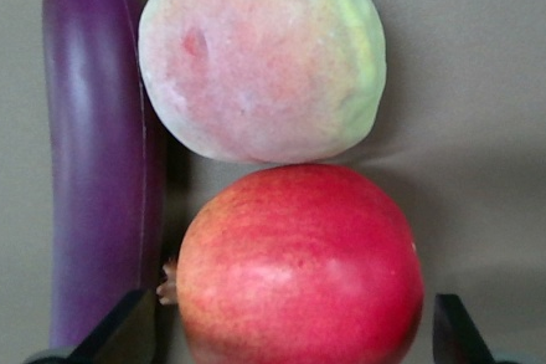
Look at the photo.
* **hand-cam up/down offset from the gripper's centerline to the purple eggplant at <97, 178>:** up by 1.6 in
* **lateral correction for the purple eggplant at <97, 178>:** left
* **gripper advance to level with the purple eggplant at <97, 178>:** 0.6 in
* **the red fruit at <295, 282> from gripper fingertips:** 1.7 in
* **Up/down (gripper camera) from the gripper axis to the peach at <258, 52>:** up
* **the peach at <258, 52> distance from lens:** 5.0 in
